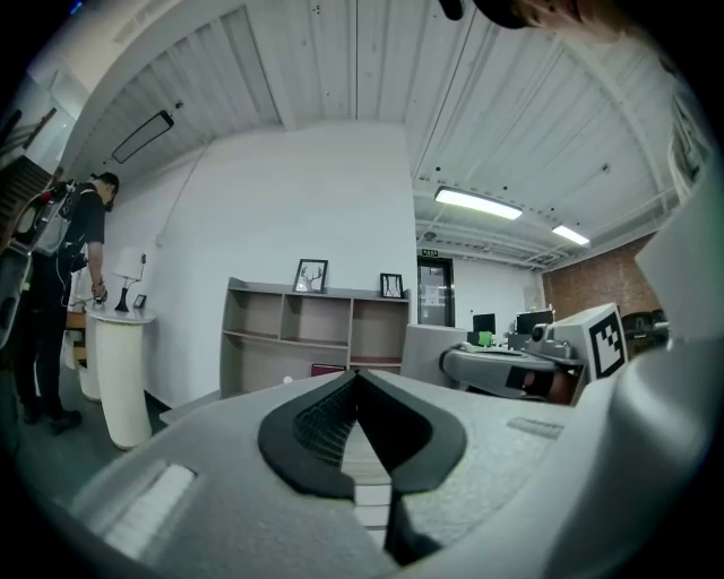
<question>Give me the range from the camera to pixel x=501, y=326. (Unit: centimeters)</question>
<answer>338 cm</answer>
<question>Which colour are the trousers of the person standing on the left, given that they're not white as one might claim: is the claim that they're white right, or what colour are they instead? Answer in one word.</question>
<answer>Black</answer>
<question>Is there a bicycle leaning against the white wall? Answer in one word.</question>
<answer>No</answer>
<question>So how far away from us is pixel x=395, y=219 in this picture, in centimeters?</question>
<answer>96 cm</answer>
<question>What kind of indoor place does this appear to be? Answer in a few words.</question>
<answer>An office or workspace</answer>
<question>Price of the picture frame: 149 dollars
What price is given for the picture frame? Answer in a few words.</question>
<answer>149 dollars</answer>
